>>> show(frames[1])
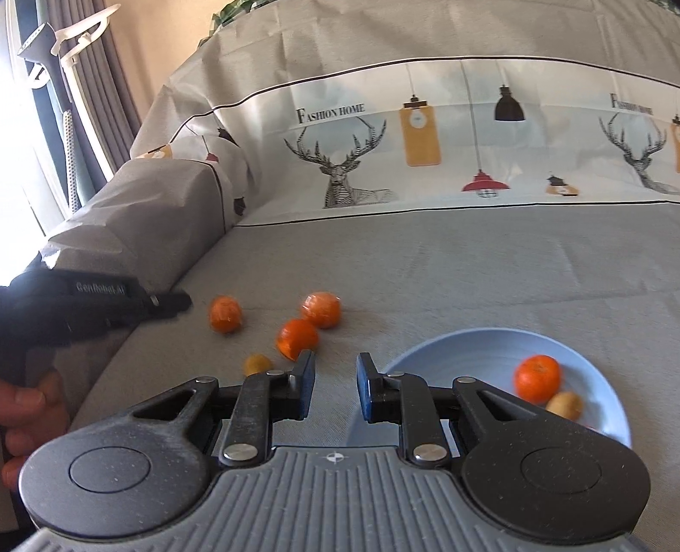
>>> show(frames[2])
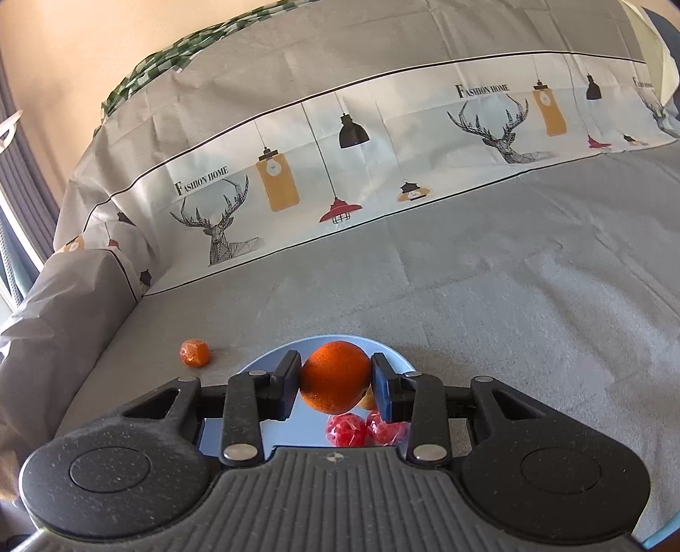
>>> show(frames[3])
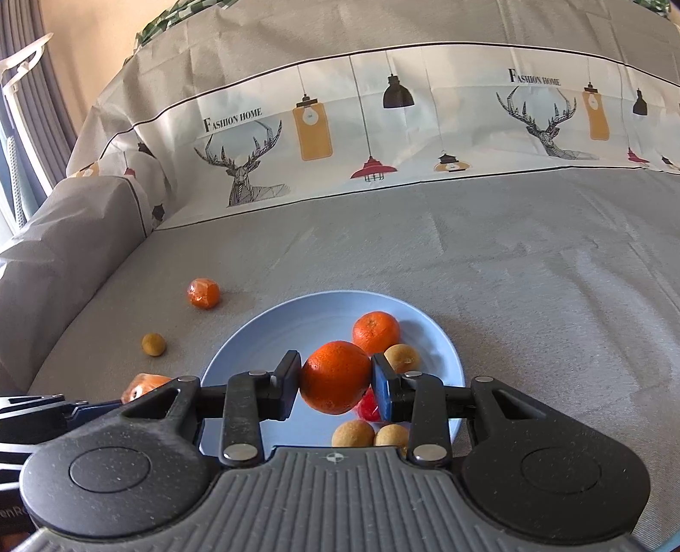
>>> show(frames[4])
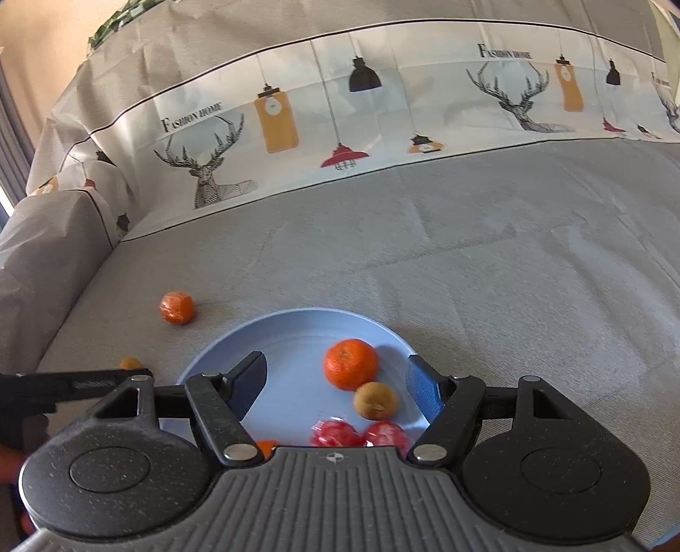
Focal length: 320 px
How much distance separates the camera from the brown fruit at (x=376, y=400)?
around 7.4 inches
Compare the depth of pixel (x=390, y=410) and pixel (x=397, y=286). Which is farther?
pixel (x=397, y=286)
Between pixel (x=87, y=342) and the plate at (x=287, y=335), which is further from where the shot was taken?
pixel (x=87, y=342)
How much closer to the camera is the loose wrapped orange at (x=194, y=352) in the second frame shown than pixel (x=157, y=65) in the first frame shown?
13.2 inches
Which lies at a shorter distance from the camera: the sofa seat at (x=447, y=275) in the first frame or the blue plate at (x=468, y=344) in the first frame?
the blue plate
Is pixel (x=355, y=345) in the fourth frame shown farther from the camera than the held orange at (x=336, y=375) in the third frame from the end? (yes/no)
yes
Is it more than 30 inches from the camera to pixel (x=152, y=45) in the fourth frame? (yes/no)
no
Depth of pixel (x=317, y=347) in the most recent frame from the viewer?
around 9.8 inches
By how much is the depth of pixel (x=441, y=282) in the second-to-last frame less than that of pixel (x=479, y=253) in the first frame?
1.8 inches
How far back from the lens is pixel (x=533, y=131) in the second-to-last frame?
around 19.8 inches
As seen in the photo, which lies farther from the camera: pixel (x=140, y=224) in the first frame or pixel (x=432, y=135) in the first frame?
pixel (x=432, y=135) in the first frame
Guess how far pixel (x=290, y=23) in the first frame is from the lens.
around 18.5 inches
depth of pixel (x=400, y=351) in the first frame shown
around 10.7 inches
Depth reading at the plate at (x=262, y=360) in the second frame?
around 10.6 inches
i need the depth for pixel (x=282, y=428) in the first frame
around 9.1 inches
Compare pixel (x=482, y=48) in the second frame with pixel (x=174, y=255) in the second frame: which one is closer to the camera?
pixel (x=482, y=48) in the second frame
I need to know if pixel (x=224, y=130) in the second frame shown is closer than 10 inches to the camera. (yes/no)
no
